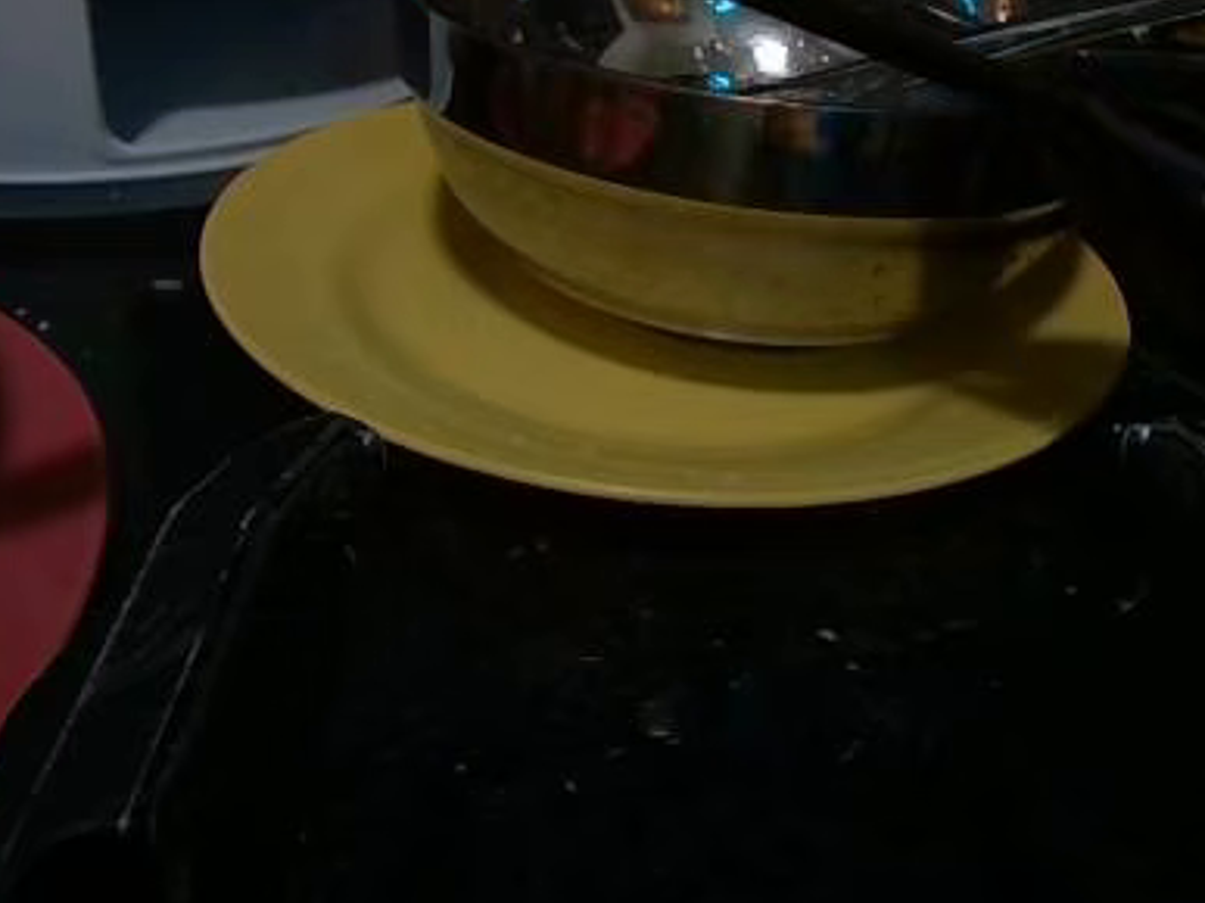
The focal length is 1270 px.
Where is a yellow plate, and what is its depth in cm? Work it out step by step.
Location: (596, 381)
Edges: (200, 243), (1089, 415)
Apparent size = √((1089 - 200)² + (415 - 243)²) = 905 px
Actual size ≈ 19.2 cm
Depth = focal length × actual size / apparent size = 1270 × 19.2 / 905 = 26.9 cm
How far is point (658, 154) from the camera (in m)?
0.23
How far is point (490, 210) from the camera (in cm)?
26.6
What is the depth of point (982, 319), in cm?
29.2
